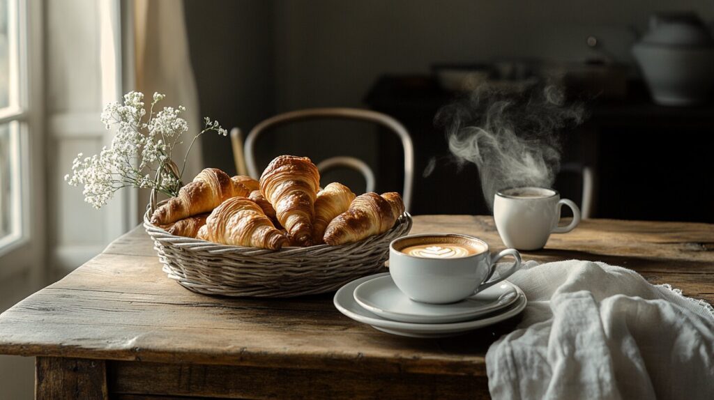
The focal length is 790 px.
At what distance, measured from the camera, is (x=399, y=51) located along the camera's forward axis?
399cm

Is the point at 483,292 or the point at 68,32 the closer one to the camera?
the point at 483,292

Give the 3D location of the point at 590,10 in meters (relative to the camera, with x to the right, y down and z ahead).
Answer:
(1.15, -0.93, 3.87)

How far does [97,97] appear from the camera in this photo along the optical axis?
2.09 metres

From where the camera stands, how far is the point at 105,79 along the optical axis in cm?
207

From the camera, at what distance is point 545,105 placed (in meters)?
3.54

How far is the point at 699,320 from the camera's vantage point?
98cm

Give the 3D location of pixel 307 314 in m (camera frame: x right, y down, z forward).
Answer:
(-0.07, 0.16, 1.08)

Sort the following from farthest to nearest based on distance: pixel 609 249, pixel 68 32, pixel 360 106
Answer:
pixel 360 106
pixel 68 32
pixel 609 249

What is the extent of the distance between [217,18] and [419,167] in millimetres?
997

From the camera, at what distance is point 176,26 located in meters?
2.19

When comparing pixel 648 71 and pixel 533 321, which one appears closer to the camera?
pixel 533 321

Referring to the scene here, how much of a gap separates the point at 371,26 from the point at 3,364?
2.59 m

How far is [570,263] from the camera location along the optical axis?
1130mm

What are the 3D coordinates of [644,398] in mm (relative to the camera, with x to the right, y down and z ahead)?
(330, 228, 905)

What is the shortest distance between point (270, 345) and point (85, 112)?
135cm

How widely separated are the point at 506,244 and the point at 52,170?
1.27 m

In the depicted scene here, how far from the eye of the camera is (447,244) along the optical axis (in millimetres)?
1075

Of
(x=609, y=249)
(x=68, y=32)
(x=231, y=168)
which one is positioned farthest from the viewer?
(x=231, y=168)

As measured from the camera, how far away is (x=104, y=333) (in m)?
1.00

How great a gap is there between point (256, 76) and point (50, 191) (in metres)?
1.55

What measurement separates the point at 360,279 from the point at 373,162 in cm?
303
